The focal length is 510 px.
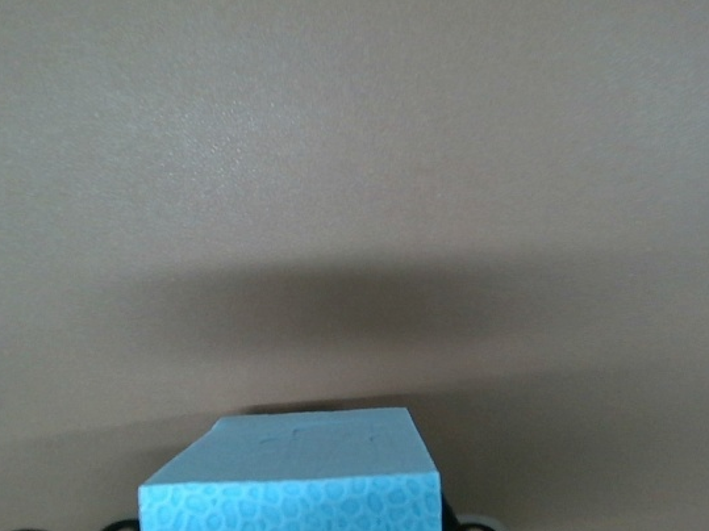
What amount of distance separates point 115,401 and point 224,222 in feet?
0.233

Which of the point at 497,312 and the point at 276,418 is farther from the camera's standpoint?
the point at 497,312

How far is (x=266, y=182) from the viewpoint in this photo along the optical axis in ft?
0.543

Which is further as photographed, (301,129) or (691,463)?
(691,463)

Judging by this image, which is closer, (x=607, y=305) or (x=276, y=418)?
(x=276, y=418)

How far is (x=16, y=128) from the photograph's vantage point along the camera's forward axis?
15.5cm

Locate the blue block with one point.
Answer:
(296, 501)

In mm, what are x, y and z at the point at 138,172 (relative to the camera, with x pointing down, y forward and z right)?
(-29, 160, -68)

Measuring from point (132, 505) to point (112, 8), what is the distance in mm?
162

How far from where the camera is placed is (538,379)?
0.605 feet

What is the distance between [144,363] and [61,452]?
0.043 meters

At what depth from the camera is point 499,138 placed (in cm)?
17.3

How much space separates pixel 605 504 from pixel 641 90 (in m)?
0.154

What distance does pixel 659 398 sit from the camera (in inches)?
7.55

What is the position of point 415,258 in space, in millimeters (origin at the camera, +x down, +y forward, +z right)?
(-2, 174, 20)

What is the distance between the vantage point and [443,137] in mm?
171

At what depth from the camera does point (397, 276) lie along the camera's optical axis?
0.174m

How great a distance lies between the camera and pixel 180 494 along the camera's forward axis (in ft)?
0.321
